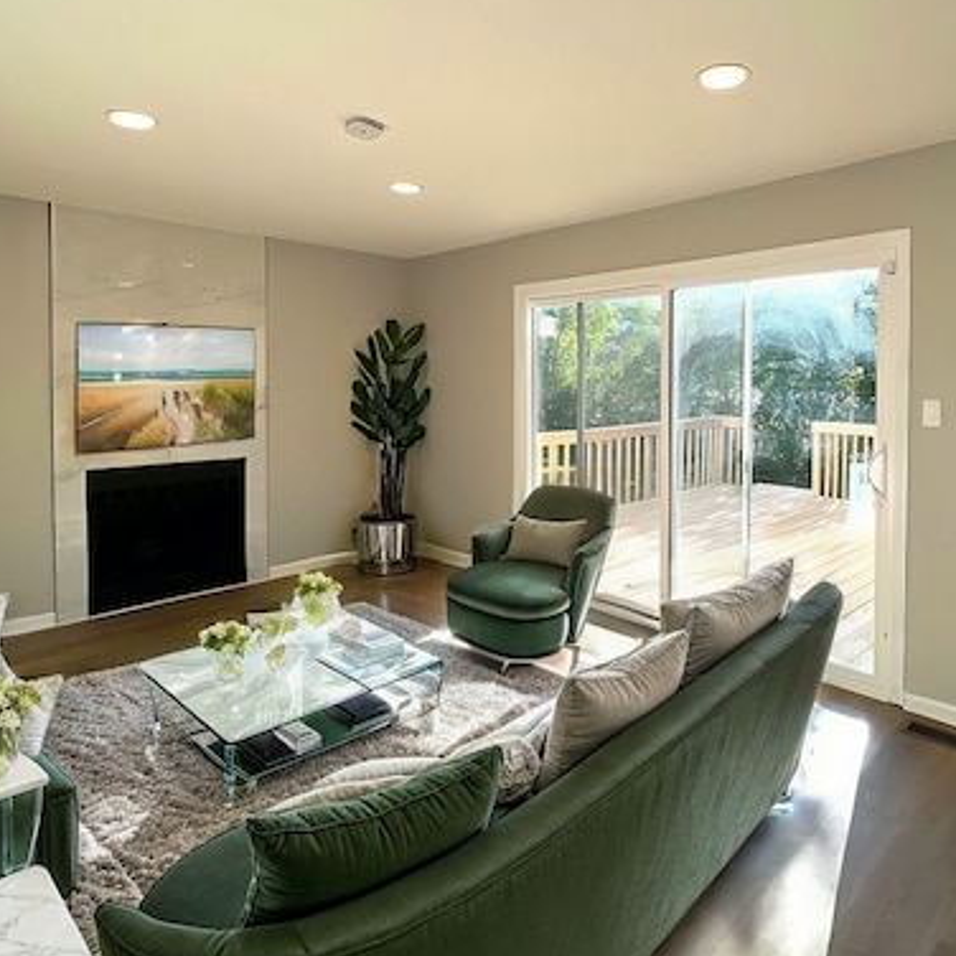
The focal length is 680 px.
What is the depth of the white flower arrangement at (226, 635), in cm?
267.4
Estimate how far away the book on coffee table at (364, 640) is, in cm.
315.0
